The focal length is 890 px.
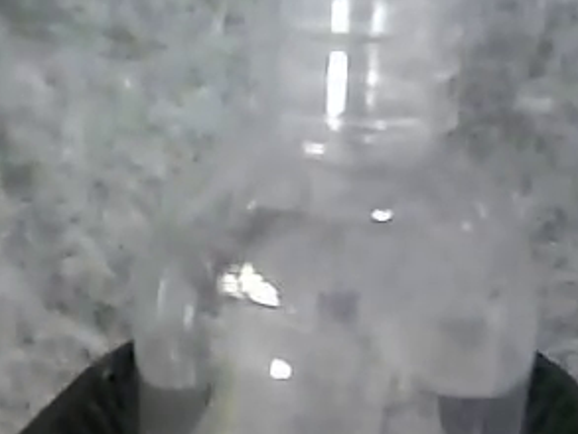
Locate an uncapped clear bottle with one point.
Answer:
[344, 247]

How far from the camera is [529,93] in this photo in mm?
120

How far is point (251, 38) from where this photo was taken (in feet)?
0.39

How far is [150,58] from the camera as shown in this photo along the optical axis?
0.395 ft

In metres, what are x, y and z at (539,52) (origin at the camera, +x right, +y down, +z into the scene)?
(0.034, -0.022, 0.118)

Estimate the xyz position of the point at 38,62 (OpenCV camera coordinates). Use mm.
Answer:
(-33, -21, 121)

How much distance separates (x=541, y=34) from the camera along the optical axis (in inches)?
4.60

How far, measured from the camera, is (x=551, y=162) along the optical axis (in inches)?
4.84

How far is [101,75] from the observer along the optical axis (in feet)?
0.40

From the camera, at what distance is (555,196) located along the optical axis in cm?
12.5

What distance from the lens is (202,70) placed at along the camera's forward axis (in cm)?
12.1
